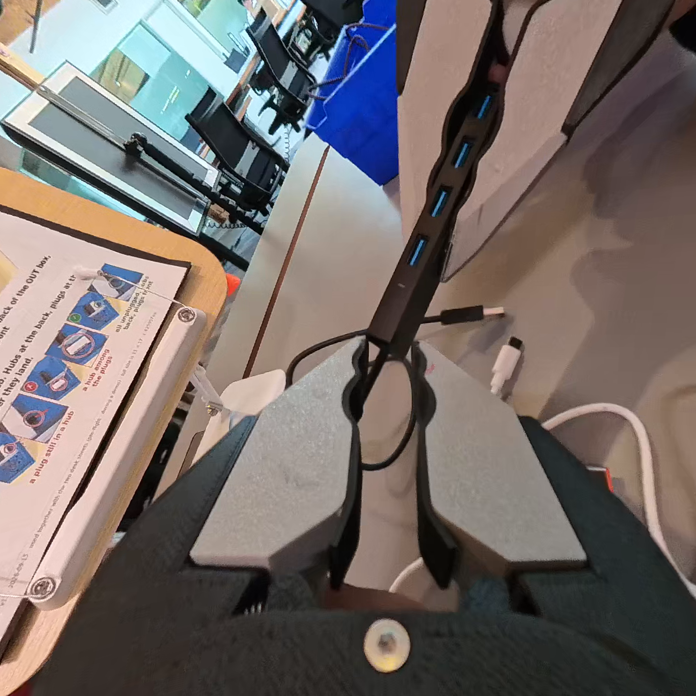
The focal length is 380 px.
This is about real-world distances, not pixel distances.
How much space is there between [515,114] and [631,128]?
0.150 meters

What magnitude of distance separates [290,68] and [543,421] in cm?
438.6

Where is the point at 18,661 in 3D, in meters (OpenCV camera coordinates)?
(-0.189, 0.185, 0.234)

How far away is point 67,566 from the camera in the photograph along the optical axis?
24.1 cm

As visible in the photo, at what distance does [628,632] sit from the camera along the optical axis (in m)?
0.047

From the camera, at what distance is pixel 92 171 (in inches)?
30.34

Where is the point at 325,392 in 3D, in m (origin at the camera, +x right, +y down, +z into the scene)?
(-0.005, 0.013, 0.103)

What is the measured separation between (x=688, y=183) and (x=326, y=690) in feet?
0.816

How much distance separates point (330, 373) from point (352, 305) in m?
0.274

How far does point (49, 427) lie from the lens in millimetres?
283

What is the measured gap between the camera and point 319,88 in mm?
451

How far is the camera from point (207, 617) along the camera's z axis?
5.6cm

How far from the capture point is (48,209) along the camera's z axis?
349 mm

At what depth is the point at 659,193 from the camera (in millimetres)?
187

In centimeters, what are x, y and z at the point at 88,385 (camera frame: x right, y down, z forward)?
(-18.1, 3.0, 29.7)

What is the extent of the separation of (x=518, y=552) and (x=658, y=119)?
26.7 cm

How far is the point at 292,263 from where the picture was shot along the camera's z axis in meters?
0.575
